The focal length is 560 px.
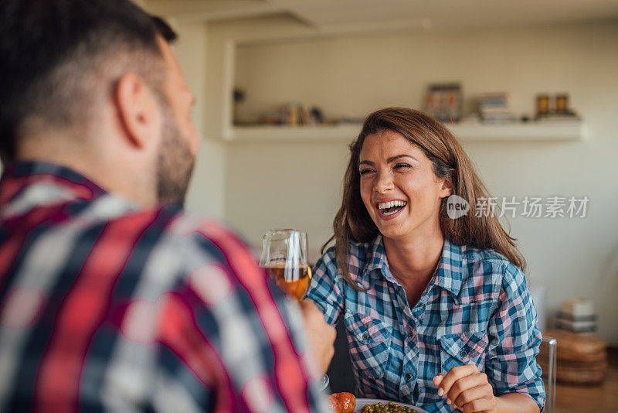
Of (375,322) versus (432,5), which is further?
(432,5)

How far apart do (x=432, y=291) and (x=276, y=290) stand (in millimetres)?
1099

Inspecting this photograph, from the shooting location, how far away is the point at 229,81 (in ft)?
18.2

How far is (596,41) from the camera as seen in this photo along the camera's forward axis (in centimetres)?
455

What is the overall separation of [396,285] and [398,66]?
4.02 meters

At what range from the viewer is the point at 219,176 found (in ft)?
19.3

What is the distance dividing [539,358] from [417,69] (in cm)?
410

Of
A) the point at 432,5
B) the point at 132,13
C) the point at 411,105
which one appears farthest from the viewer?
the point at 411,105

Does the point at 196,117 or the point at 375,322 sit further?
the point at 196,117

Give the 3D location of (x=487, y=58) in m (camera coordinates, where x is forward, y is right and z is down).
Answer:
(4.88, 1.56, -1.30)

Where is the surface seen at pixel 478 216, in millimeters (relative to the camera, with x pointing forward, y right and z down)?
(1543, 471, 27)

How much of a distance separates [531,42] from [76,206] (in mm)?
4946

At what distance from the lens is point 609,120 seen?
4.51m

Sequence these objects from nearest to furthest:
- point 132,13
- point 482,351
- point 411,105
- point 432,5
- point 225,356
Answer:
point 225,356 → point 132,13 → point 482,351 → point 432,5 → point 411,105

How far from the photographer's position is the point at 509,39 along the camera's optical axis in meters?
4.80

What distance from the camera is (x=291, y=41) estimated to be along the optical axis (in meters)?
5.59

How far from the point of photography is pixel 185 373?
406 millimetres

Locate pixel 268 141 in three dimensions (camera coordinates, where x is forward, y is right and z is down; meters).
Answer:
(5.72, -0.42, -0.66)

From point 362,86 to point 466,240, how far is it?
157 inches

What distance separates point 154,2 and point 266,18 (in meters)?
1.06

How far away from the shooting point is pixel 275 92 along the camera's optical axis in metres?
5.71

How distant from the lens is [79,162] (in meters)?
0.52
